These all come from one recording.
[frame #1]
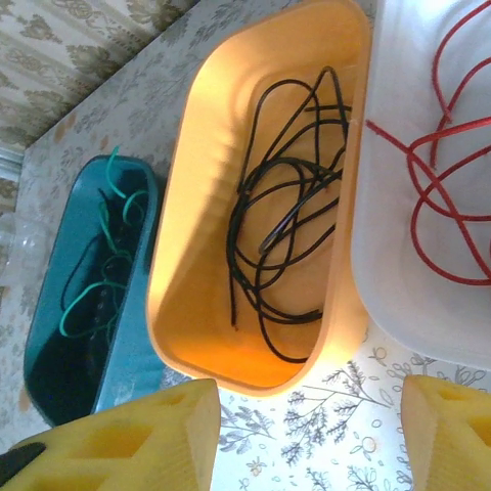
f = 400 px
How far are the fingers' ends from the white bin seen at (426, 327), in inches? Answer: The white bin seen at (426, 327) is 4.5 inches away.
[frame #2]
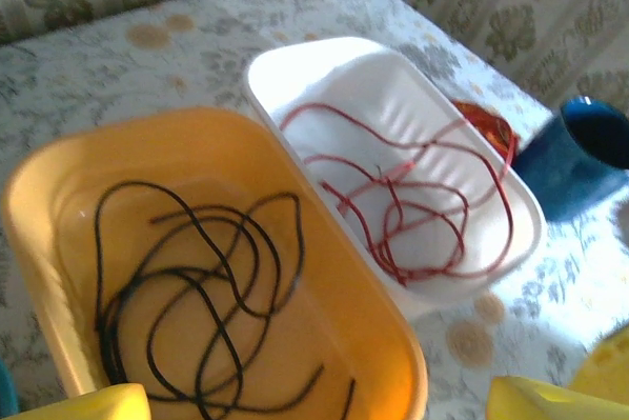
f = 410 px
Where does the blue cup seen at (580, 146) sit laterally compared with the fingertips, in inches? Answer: It's 8.5 inches to the right.
